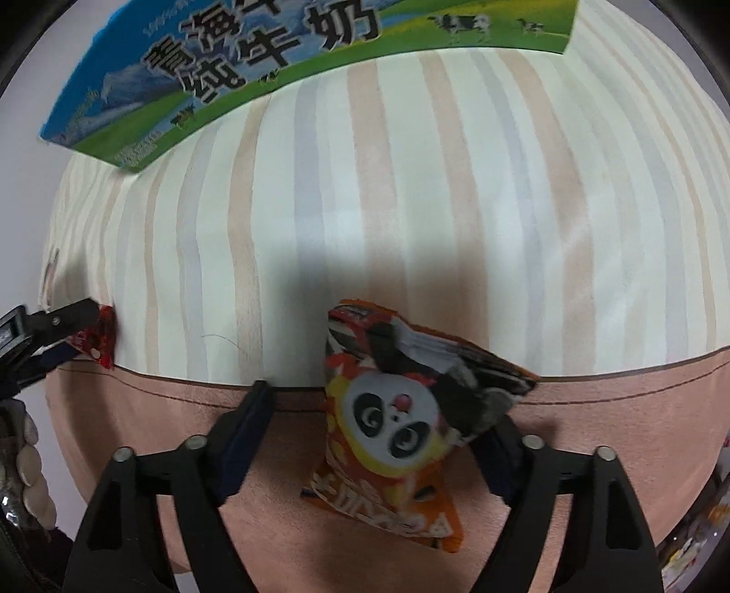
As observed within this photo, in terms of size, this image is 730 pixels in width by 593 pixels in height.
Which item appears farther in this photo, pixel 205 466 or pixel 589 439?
pixel 589 439

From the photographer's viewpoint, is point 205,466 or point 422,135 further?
point 422,135

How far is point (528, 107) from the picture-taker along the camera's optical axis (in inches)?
2.86

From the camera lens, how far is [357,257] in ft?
0.317

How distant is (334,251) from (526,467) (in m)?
0.092

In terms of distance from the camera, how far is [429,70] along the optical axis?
0.080m

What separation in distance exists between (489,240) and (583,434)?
9.0 cm

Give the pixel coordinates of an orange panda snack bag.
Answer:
[401,411]

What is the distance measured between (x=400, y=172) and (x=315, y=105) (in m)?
0.049

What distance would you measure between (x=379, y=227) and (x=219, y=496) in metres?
0.096

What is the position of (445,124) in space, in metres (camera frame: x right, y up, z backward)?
(0.028, 0.064, -0.081)

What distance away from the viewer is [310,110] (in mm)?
94

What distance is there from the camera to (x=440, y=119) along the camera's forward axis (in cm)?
8.1

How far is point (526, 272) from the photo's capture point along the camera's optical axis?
84mm

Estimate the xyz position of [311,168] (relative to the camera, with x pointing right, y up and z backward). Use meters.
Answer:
(-0.020, 0.052, -0.095)

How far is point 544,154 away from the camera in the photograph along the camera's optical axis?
0.073 meters

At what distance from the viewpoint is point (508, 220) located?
8.2 cm
